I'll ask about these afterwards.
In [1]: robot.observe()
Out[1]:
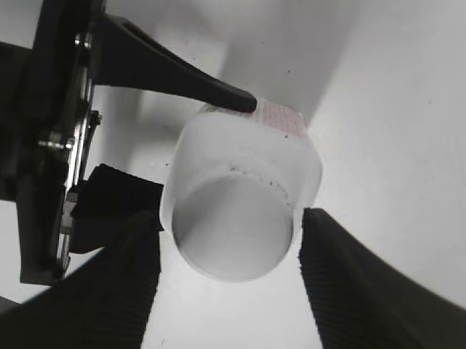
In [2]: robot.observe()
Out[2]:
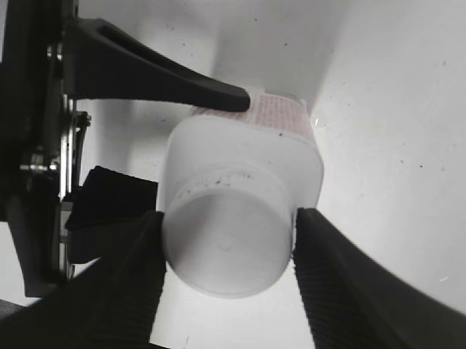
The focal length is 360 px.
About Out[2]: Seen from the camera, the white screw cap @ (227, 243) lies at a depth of 10.2 cm.
